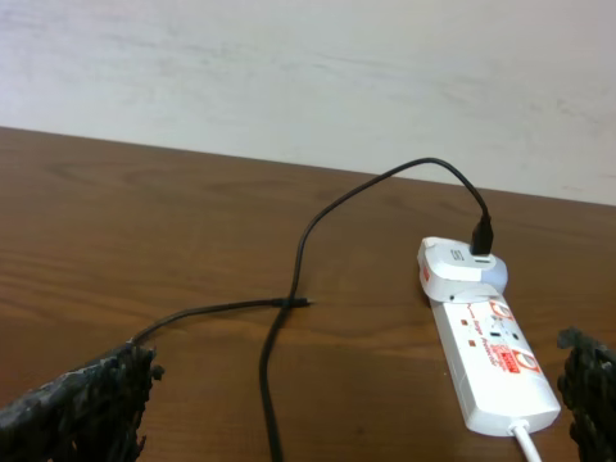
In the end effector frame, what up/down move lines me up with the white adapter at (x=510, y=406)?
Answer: Down: 139 mm.
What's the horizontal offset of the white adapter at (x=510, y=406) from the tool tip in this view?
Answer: Right: 102 mm.
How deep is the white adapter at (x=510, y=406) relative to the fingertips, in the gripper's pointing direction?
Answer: Approximately 121 mm.
